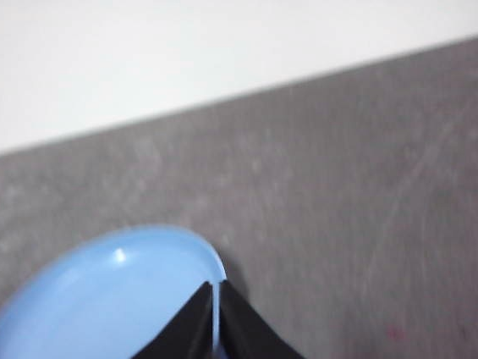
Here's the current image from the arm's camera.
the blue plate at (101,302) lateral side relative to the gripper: left
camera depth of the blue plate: 33.6 centimetres
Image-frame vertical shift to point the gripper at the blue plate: down
